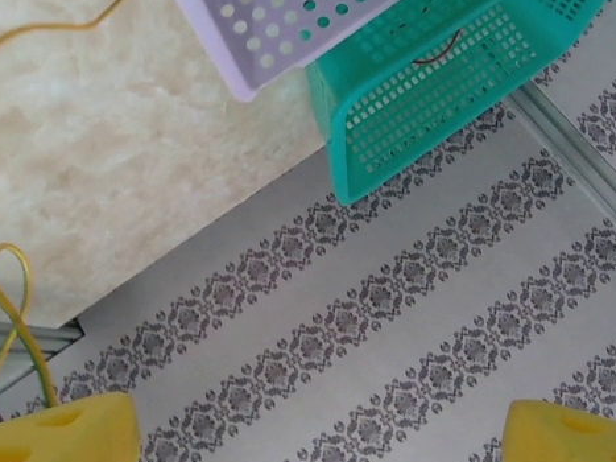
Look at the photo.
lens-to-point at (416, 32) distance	14.6 inches
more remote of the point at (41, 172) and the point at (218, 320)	The point at (218, 320)
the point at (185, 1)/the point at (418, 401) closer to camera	The point at (185, 1)
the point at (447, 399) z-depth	27.1 inches
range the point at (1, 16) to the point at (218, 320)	20.4 inches
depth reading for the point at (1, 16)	10.7 inches
